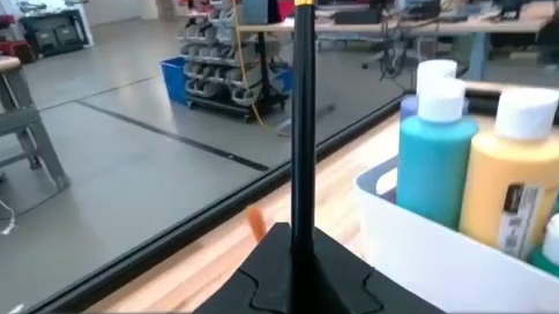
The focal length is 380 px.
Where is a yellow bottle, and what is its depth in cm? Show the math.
Pixel: (519, 154)
Opposite edges: (499, 248), (531, 89)
Size in the image = √((531 - 499)² + (248 - 89)²) = 162 px
True size ≈ 9.5 cm
Distance from the camera = focal length · true size / size in the image = 380 · 9.5 / 162 = 22.3 cm
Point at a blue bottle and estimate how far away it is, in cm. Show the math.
Pixel: (437, 133)
Opposite edges: (421, 215), (449, 79)
Size in the image = √((449 - 421)² + (215 - 79)²) = 139 px
True size ≈ 9.3 cm
Distance from the camera = focal length · true size / size in the image = 380 · 9.3 / 139 = 25.4 cm
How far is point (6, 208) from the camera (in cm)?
227.4
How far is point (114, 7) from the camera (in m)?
6.033
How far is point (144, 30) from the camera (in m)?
6.279
